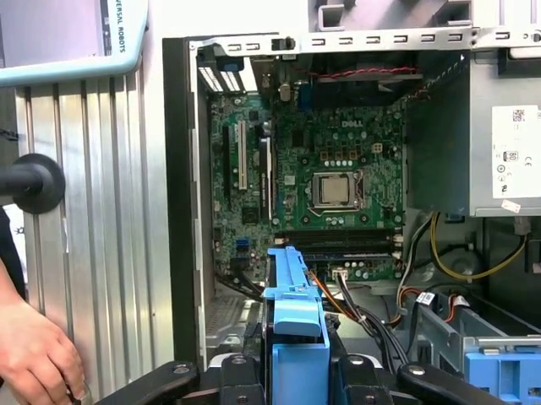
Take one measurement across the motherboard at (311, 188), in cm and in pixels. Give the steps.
Physical span ~ 24.3 cm
Opposite edges: (212, 188), (402, 188)
Span in pixels = 402 - 212 = 190 px
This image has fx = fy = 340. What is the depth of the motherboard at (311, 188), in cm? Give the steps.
Depth = focal length * physical span / span in pixels = 340 * 24.3 / 190 = 43.5 cm
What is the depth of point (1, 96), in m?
0.466
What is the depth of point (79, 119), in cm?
45.2
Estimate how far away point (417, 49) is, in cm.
26.7
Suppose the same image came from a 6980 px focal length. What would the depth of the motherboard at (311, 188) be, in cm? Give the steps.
Depth = focal length * physical span / span in pixels = 6980 * 24.3 / 190 = 892.7 cm
